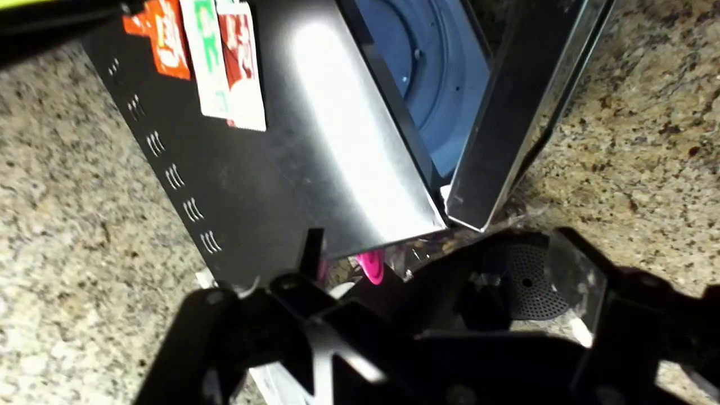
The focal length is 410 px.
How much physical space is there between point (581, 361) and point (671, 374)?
23.92 inches

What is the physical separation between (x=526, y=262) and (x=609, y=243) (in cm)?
9.9

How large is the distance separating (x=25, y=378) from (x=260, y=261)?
254 millimetres

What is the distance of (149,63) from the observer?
0.39 meters

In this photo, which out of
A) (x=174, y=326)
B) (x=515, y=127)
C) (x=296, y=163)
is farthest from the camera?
(x=296, y=163)

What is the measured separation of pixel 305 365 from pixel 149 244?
482 mm

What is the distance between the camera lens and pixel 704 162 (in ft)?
1.41

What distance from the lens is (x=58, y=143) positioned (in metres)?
0.47

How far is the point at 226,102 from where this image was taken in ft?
1.14

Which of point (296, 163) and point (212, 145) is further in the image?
point (212, 145)

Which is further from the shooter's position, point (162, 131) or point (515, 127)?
point (162, 131)

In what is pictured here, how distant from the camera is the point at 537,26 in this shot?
208mm

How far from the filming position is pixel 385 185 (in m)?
0.29

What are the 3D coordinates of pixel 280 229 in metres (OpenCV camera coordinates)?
(-0.075, 0.024, 0.377)

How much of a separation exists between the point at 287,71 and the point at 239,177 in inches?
4.78

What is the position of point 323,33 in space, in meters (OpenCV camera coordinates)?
(-0.026, -0.113, 0.274)

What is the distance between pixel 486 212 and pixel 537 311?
368 millimetres

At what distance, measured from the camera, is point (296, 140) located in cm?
32.4

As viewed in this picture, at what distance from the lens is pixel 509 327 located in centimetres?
57.9

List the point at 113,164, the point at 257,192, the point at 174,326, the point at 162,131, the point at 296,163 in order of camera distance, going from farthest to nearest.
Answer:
the point at 113,164 → the point at 162,131 → the point at 257,192 → the point at 296,163 → the point at 174,326

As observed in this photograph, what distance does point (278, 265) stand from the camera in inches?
15.77

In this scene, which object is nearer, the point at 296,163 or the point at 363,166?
the point at 363,166

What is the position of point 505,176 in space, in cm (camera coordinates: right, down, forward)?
(8.5, -1.6, 24.7)
